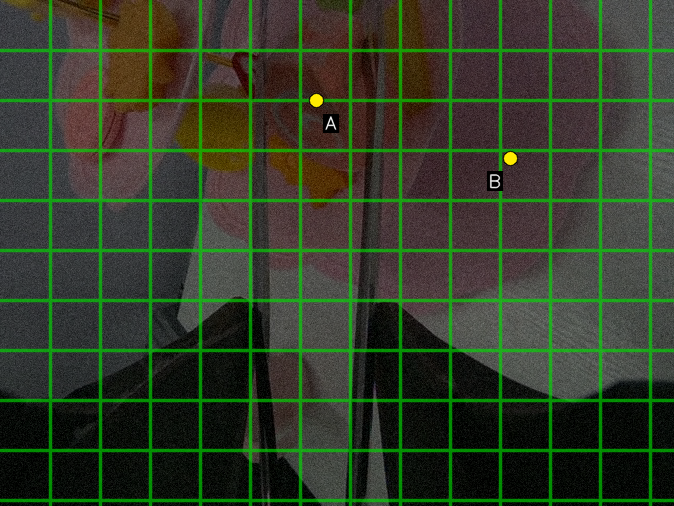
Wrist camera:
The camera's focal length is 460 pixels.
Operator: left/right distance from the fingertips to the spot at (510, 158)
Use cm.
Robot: My estimate is 11.8 cm right.
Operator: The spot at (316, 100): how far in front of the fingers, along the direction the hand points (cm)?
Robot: Around 5.4 cm forward.
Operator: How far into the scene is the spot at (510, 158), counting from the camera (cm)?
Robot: Somewhere near 28.0 cm.
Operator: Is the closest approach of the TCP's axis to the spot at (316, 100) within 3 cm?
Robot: No
